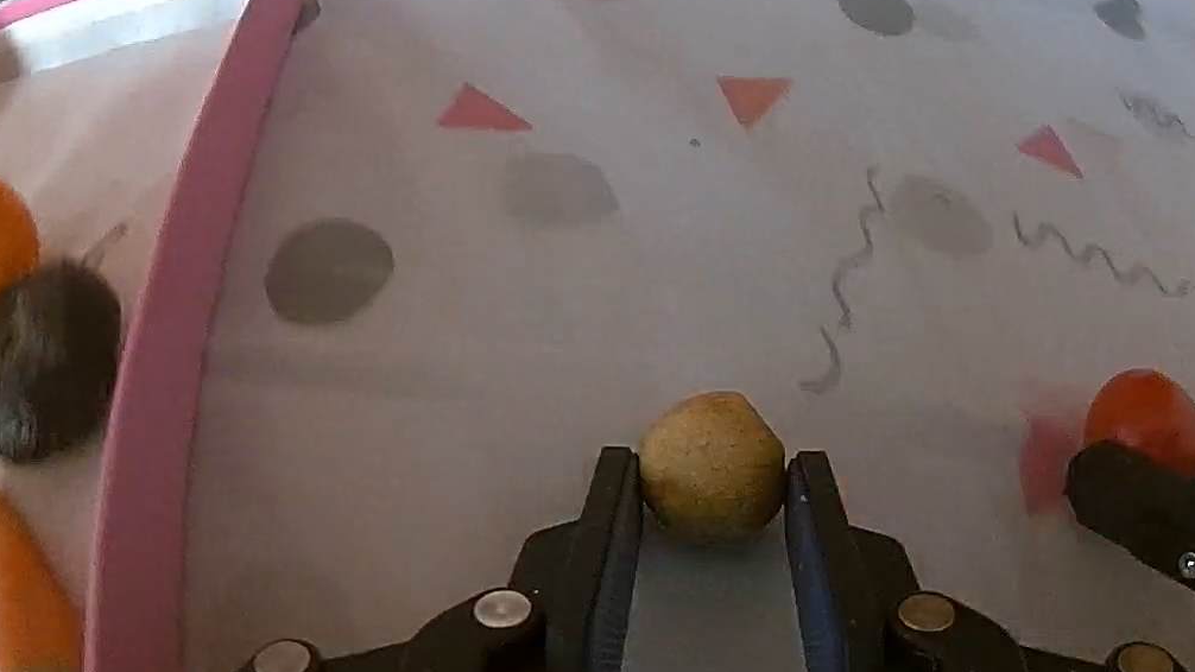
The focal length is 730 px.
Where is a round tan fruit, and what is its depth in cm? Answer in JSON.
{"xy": [713, 481], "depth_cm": 10.8}
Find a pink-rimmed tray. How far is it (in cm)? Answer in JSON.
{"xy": [170, 283], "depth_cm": 10.8}
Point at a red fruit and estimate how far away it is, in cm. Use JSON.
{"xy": [1146, 425], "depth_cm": 12.5}
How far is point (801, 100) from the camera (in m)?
0.212
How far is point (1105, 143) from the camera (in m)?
0.232
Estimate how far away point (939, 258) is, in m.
0.180
